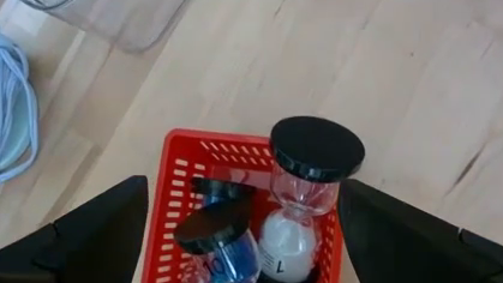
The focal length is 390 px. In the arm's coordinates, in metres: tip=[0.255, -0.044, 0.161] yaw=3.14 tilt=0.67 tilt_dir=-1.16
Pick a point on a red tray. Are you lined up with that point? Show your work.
Red tray: pixel (178, 164)
Going straight down, the gripper lands at: (287, 210)
Error right in the picture ≈ -0.071 m
Error up in the picture ≈ 0.031 m
Picture right, in the arm's axes = (cos(yaw), sin(yaw)) = (cos(3.14), sin(3.14)) = (-1.000, 0.002)
Picture up, in the arm's axes = (-sin(yaw), cos(yaw)) = (-0.002, -1.000)
Move = error right × picture right + error up × picture up = -0.071 × (-1.000, 0.002) + 0.031 × (-0.002, -1.000) = (0.071, -0.031) m
Goal = tip + move = (0.255, -0.044) + (0.071, -0.031) = (0.326, -0.075) m
Distance to move = √(0.071² + (-0.031)²) = 0.077 m
Lined up (within 0.02 m)? 0.077 ≥ 0.02, so no
